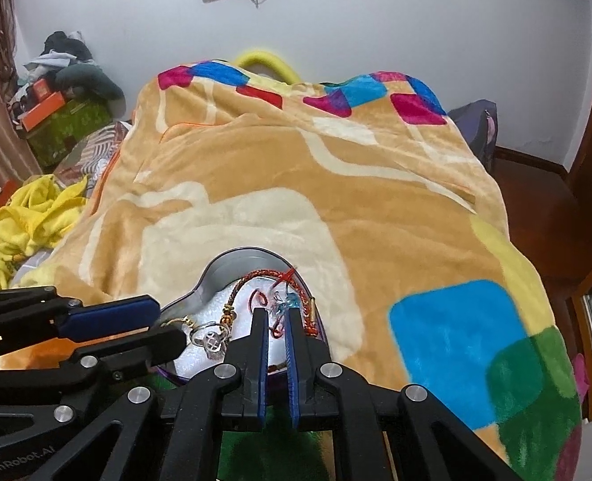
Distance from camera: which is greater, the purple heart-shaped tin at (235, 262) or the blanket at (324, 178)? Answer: blanket
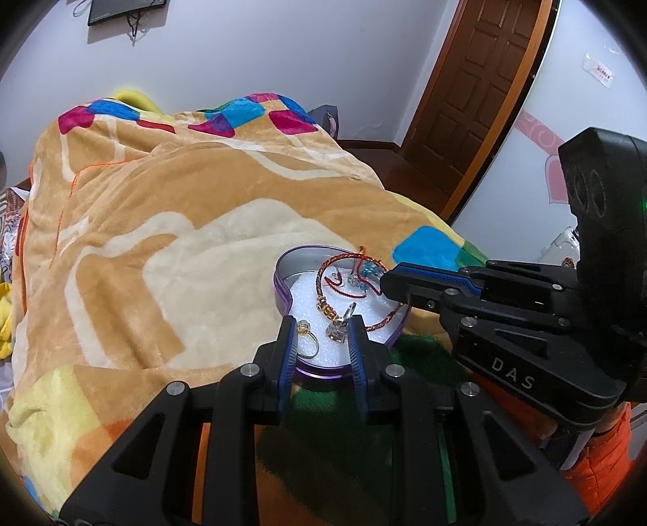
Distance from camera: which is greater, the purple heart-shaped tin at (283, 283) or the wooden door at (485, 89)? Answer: wooden door
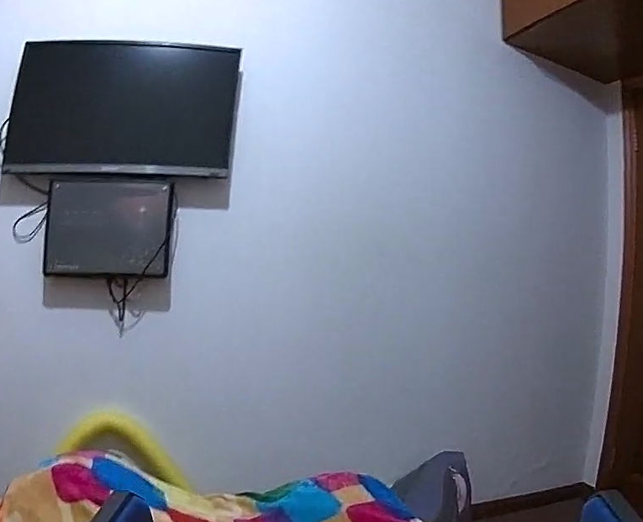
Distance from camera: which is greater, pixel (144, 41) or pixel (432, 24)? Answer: pixel (432, 24)
